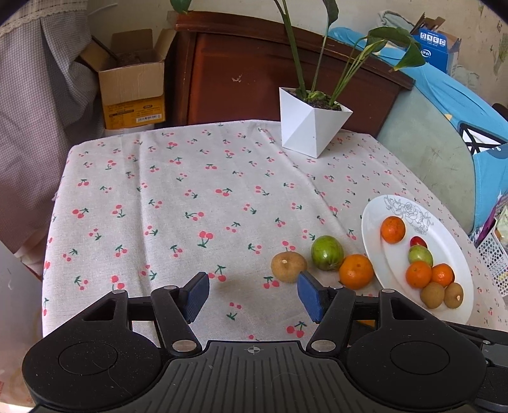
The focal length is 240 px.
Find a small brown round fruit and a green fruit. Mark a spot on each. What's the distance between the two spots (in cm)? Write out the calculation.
Small brown round fruit: pixel (288, 264), depth ≈ 18.1 cm
Green fruit: pixel (327, 253), depth ≈ 19.7 cm
Gap across the image ≈ 3.7 cm
Depth gap = 19.7 - 18.1 = 1.6 cm
Straight-line distance = √(gap across the image² + depth gap²) = √(3.7² + 1.6²) = 4.0 cm
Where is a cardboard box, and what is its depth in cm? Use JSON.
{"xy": [131, 69], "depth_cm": 31.9}
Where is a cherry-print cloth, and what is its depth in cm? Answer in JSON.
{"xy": [152, 208], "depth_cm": 21.2}
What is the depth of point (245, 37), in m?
0.248
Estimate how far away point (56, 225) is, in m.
0.169
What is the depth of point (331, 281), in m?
0.202
